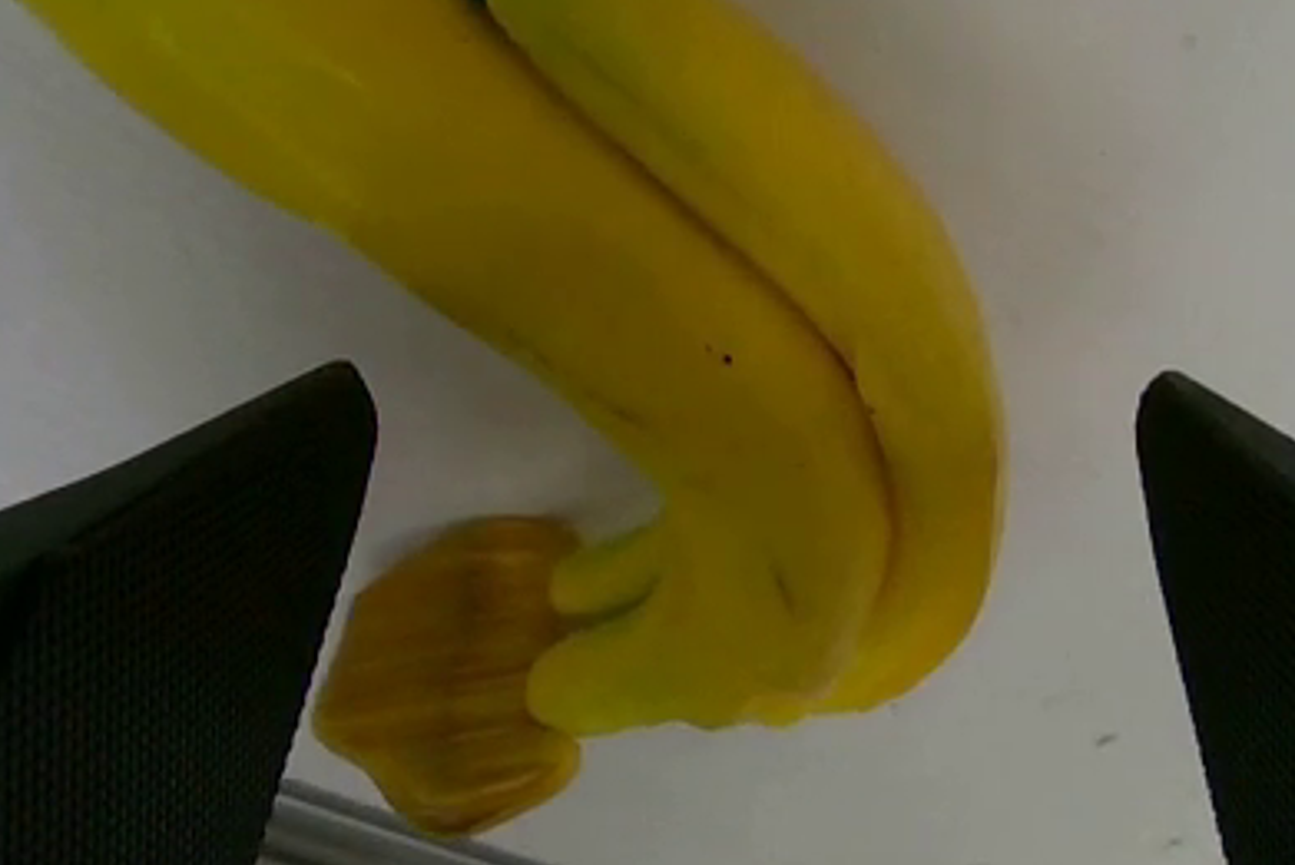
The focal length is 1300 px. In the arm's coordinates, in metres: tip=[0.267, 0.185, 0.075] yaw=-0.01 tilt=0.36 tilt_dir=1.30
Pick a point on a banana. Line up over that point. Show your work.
Banana: at (263, 4)
Going straight down, the gripper lands at: (751, 386)
Offset right in the picture ~ -0.046 m
Offset up in the picture ~ 0.046 m
Picture right, in the arm's axes = (cos(yaw), sin(yaw)) = (cos(-0.01), sin(-0.01)) = (1.000, -0.010)
Picture up, in the arm's axes = (-sin(yaw), cos(yaw)) = (0.010, 1.000)
Move = offset right * picture right + offset up * picture up = -0.046 * (1.000, -0.010) + 0.046 * (0.010, 1.000) = (-0.046, 0.046) m
Target = tip + move = (0.267, 0.185) + (-0.046, 0.046) = (0.221, 0.231) m
Distance to move = sqrt((-0.046)**2 + 0.046**2) = 0.065 m
Lined up before the move (within 0.02 m)? 0.065 >= 0.02, so no
